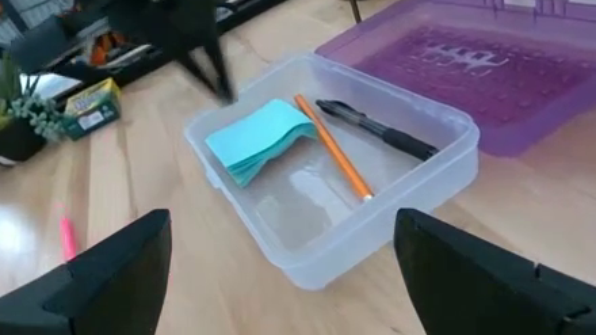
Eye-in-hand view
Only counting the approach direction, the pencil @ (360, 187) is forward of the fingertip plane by 15.1 cm.
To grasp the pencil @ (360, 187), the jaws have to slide right.
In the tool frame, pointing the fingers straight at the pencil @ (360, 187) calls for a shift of 6.4 cm right and 6.2 cm down.
